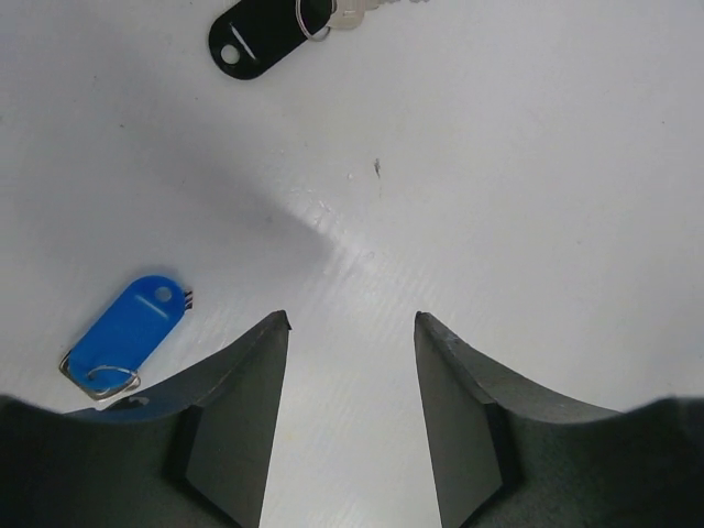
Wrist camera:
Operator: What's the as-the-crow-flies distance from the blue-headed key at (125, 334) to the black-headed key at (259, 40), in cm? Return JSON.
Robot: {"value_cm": 11.4}
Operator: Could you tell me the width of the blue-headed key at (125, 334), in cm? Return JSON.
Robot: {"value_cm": 2.2}
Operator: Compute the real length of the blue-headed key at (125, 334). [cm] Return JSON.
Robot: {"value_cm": 5.2}
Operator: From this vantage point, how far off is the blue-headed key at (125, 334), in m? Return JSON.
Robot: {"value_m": 0.155}
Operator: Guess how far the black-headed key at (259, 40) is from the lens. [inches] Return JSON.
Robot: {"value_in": 5.7}
